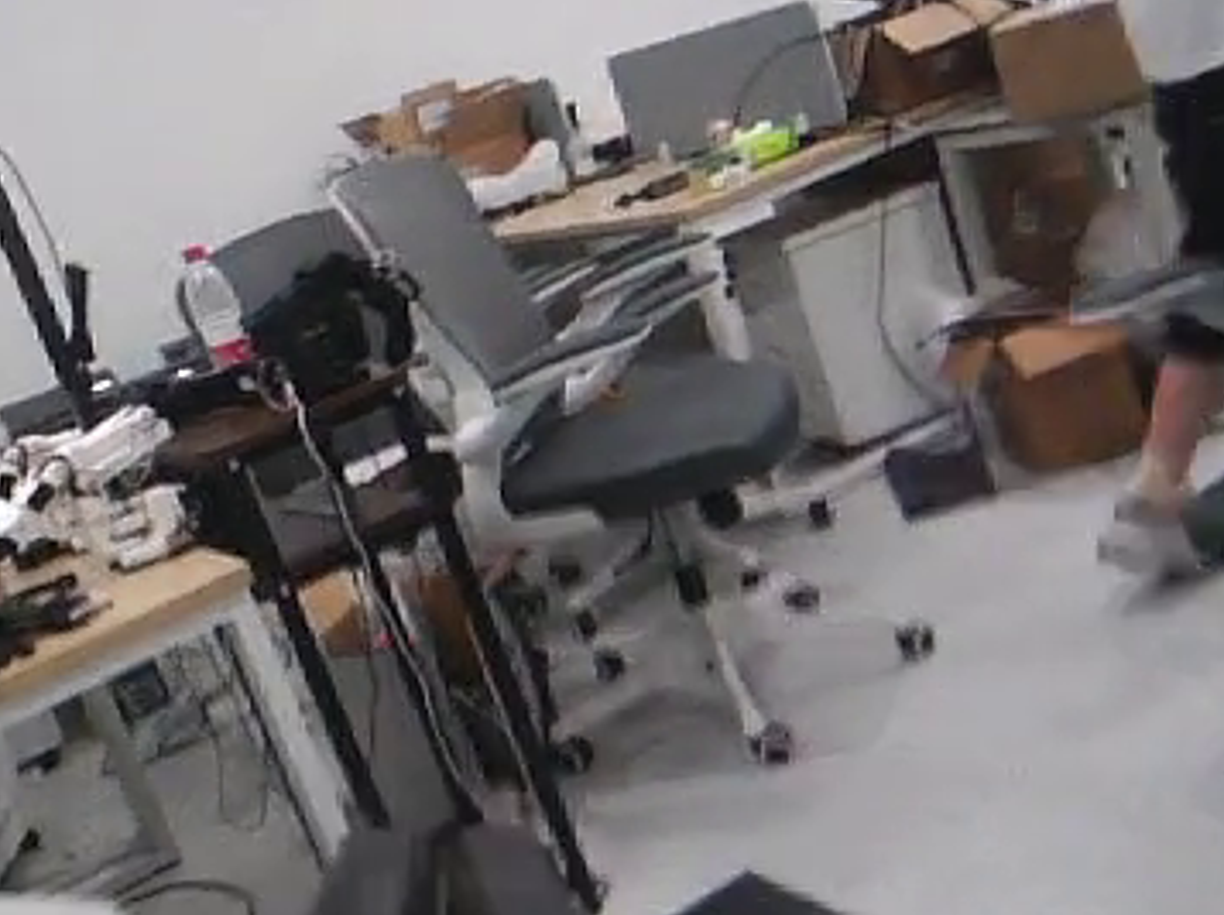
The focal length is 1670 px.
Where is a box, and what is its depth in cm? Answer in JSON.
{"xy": [1064, 56], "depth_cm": 324.1}
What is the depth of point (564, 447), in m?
2.924
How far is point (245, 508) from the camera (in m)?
2.136
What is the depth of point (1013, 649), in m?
2.711
